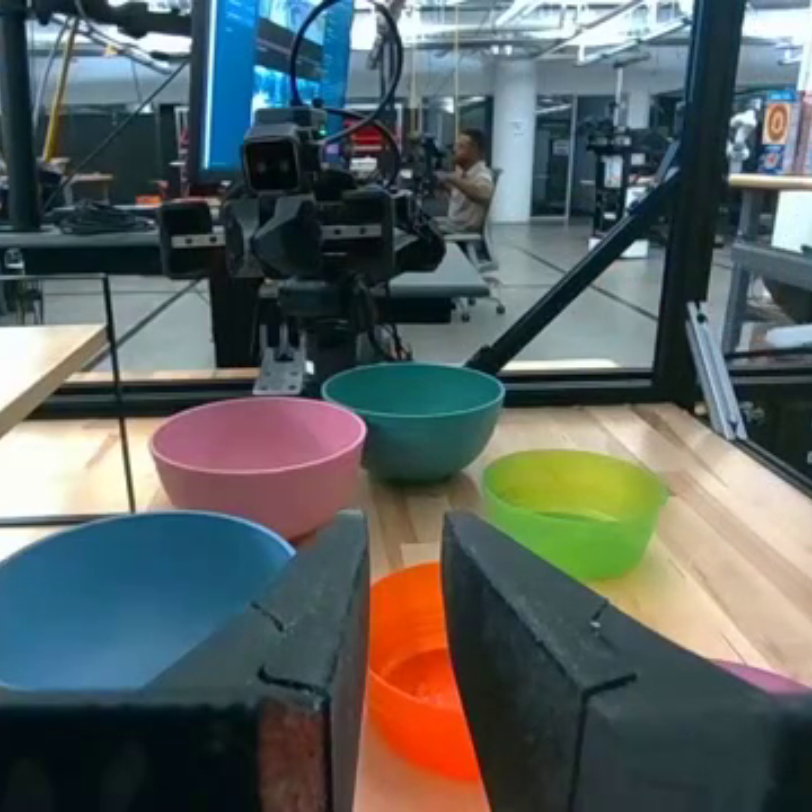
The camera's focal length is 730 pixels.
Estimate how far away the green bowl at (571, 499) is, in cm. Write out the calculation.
Physical span: about 12.1 cm
Edge pixels: (483, 472), (649, 538)
Span in the image = sqrt((649 - 483)^2 + (538 - 472)^2) = 179 px
Distance = focal length * physical span / span in the image = 730 * 12.1 / 179 = 49.3 cm
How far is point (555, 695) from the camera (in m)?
0.064
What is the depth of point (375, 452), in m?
0.563
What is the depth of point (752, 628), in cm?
40.2
